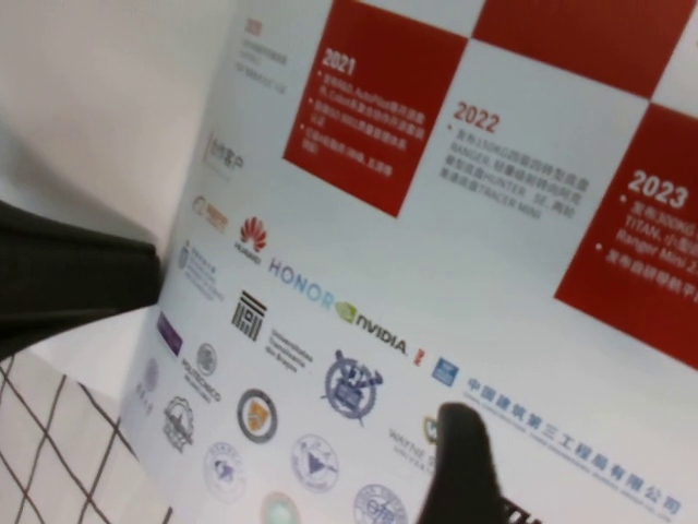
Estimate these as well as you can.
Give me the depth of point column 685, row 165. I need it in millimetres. 152
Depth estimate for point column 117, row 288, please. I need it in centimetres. 25.2
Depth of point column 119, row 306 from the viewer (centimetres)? 25.4
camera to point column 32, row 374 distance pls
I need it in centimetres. 33.5
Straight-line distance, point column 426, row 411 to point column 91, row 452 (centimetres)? 18.3
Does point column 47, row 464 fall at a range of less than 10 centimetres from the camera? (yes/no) No
